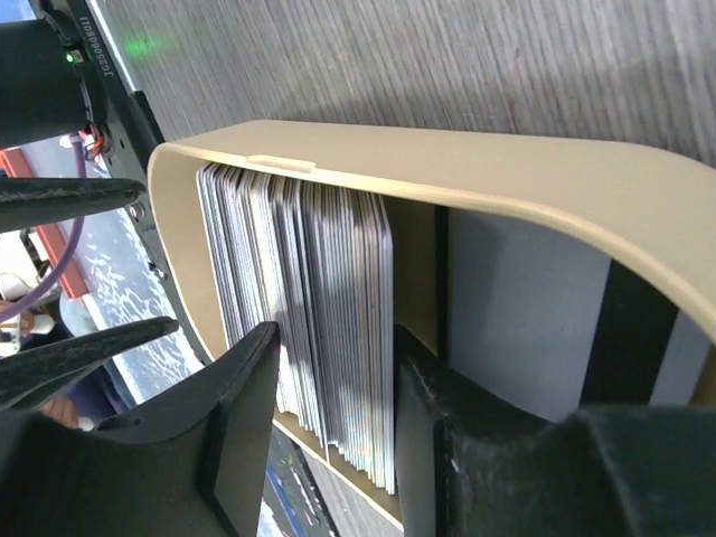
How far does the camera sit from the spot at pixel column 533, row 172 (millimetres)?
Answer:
79 millimetres
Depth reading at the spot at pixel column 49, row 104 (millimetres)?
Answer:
256 millimetres
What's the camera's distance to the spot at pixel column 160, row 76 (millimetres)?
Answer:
230 millimetres
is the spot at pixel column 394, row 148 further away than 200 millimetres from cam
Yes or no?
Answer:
no
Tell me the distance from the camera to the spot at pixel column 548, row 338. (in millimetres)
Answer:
111 millimetres
